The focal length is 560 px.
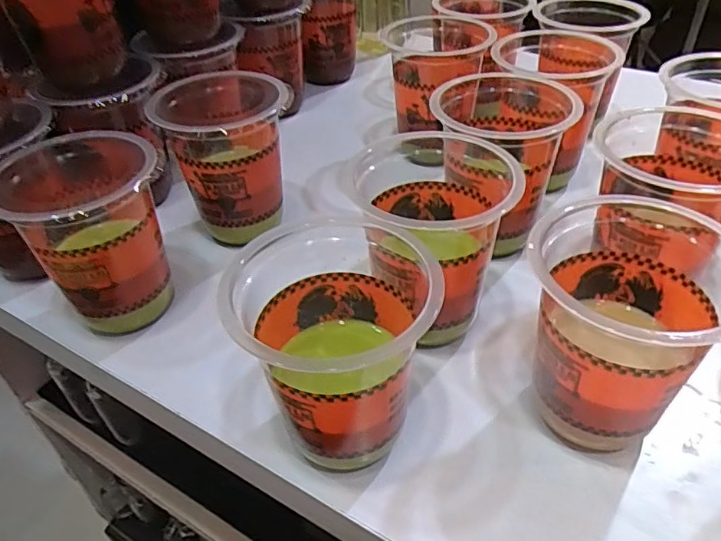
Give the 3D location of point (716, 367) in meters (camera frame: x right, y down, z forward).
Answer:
(0.199, 0.054, 0.312)

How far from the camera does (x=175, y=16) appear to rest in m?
0.434

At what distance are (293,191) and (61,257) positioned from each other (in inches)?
7.88

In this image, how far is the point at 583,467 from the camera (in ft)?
0.900

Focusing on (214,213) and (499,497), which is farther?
(214,213)

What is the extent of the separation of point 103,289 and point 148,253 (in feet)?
0.106

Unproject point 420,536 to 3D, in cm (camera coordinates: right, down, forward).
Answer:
(2.7, 12.1, 25.3)

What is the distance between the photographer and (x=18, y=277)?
40.1 centimetres

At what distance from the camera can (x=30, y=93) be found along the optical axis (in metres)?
0.393

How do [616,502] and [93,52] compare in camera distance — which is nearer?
[616,502]

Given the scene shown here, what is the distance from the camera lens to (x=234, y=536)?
0.796m

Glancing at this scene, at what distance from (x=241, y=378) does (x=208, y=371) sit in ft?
0.072

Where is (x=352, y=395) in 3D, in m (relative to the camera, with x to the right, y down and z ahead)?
(-0.003, 0.050, 0.222)

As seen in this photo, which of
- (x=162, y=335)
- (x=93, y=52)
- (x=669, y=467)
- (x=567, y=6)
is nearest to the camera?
(x=669, y=467)

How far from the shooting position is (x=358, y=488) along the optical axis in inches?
10.77

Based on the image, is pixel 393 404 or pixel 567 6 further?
pixel 567 6

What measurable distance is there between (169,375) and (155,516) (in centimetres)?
87.6

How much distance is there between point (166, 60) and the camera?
44.3cm

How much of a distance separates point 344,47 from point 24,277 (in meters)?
0.406

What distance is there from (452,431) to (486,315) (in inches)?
3.46

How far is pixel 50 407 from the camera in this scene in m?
0.822

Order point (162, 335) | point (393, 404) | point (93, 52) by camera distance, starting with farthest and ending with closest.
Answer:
point (93, 52)
point (162, 335)
point (393, 404)

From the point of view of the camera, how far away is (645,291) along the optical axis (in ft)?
0.917
